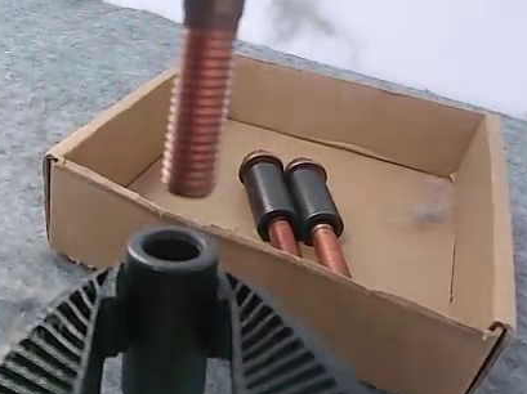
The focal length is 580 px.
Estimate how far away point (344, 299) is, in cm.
17.3
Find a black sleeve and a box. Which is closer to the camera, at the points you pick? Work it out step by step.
Black sleeve: pixel (166, 314), depth ≈ 11.3 cm
Box: pixel (481, 191), depth ≈ 23.9 cm
Depths: 11.3 < 23.9
Answer: black sleeve
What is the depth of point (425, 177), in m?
0.301
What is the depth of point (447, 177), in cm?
29.9
